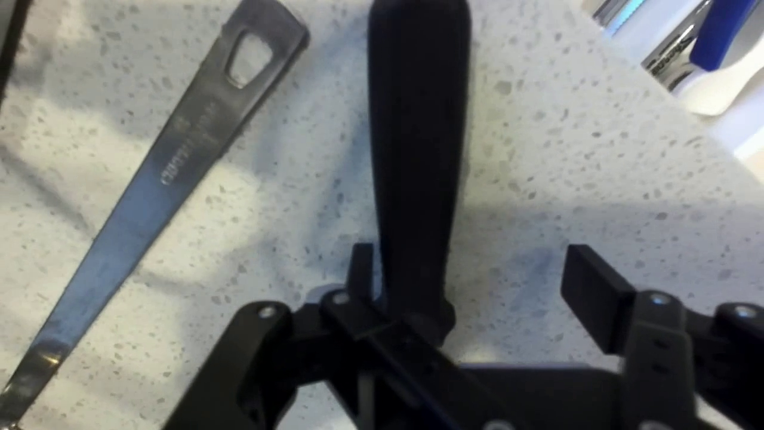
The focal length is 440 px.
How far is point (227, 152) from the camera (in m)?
0.15
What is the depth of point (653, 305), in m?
0.12
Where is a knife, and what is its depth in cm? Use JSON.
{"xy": [218, 103], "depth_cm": 14.5}
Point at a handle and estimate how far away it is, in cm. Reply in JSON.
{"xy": [418, 27], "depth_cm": 11.8}
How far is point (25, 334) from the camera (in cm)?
20.2
